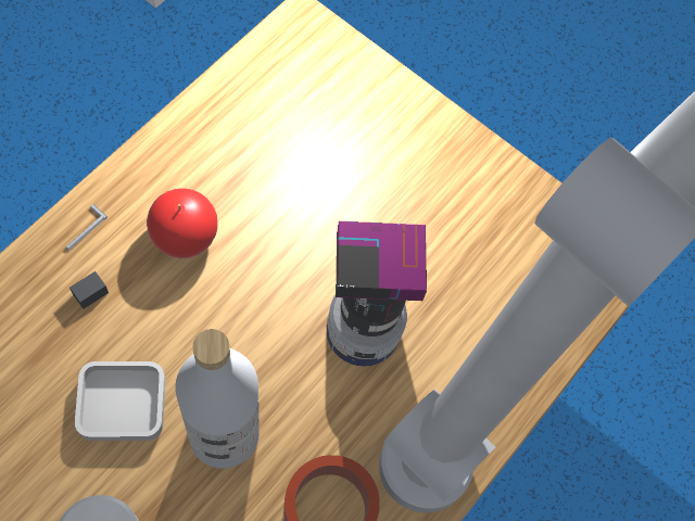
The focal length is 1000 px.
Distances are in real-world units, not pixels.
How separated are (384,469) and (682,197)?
1.711 ft

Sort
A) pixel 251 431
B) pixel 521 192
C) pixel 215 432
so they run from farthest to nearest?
1. pixel 521 192
2. pixel 251 431
3. pixel 215 432

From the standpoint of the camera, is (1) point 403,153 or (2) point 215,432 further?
(1) point 403,153

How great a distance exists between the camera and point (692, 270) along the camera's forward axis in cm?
222.8

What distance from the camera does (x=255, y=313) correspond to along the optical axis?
1152 millimetres

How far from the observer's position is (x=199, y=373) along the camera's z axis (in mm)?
855

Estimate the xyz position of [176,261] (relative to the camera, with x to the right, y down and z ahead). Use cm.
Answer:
(-20.0, 0.1, 117.0)

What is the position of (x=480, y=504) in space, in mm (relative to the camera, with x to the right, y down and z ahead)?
(264, 483, 1987)

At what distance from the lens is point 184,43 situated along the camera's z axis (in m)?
2.36

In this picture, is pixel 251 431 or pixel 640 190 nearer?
pixel 640 190

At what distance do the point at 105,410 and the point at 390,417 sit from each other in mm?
312

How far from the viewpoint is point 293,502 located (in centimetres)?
102.3

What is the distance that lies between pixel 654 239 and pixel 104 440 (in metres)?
0.68

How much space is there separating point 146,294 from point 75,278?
0.274ft

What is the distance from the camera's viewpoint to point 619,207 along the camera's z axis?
2.040 feet

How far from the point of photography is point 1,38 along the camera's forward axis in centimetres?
232.7

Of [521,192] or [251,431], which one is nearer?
[251,431]

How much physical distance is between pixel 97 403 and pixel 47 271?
17.0 cm

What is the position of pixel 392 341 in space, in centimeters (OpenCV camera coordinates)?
(4.8, 8.7, 107.9)

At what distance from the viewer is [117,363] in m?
1.10

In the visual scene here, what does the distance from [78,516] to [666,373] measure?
1462mm

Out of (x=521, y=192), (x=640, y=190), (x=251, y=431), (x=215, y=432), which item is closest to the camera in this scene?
(x=640, y=190)

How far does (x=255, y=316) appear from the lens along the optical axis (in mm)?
1150
